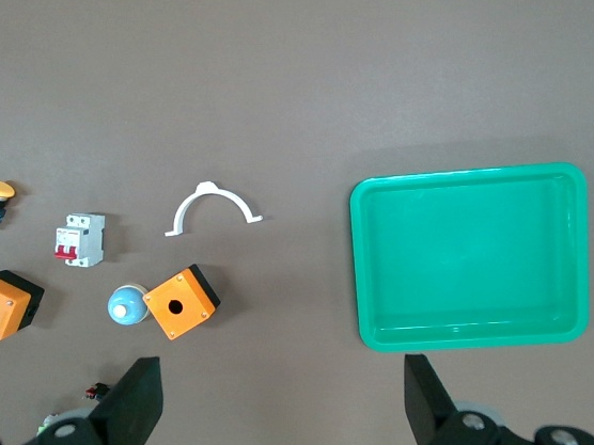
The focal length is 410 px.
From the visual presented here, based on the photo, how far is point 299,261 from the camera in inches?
25.22

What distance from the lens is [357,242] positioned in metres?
0.601

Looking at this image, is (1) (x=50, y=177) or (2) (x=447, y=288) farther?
(1) (x=50, y=177)

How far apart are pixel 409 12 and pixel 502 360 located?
21.21 inches

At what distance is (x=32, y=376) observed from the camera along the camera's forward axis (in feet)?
2.352

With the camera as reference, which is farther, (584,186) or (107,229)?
(107,229)

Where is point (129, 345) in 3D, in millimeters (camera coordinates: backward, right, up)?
(-690, -274, -202)

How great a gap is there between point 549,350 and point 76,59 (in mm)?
850

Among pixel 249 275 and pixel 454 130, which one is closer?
pixel 454 130

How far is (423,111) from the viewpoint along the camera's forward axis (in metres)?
0.590

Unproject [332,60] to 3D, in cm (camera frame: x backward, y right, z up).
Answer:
(-59.3, 5.2, 23.6)

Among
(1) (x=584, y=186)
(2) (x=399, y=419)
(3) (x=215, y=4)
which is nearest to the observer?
(1) (x=584, y=186)

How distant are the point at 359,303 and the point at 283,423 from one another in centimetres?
24.7

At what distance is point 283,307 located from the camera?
0.654 meters

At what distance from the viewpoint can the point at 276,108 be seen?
2.007 feet

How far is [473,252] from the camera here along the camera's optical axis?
608mm

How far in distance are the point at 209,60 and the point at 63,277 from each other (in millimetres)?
423

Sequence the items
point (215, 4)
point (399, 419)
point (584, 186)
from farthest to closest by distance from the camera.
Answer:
point (399, 419), point (215, 4), point (584, 186)

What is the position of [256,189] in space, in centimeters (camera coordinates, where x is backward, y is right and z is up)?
(-63.2, -6.1, 5.1)

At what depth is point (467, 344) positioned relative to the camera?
601 millimetres

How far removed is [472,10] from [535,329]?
1.540ft

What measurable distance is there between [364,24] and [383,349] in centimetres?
47.7

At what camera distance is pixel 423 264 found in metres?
0.618
